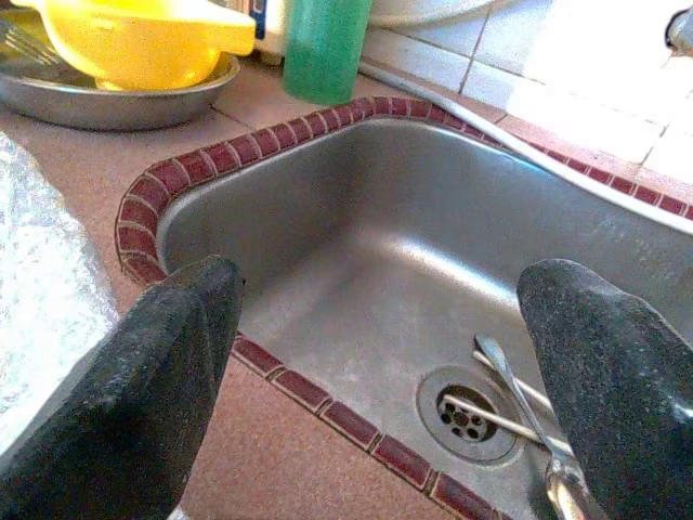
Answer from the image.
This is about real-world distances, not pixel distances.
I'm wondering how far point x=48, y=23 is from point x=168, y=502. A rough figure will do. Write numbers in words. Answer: two hundred eighty-one millimetres
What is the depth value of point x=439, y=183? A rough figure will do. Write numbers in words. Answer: four hundred fifteen millimetres
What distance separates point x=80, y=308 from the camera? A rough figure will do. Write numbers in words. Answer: one hundred twenty-five millimetres
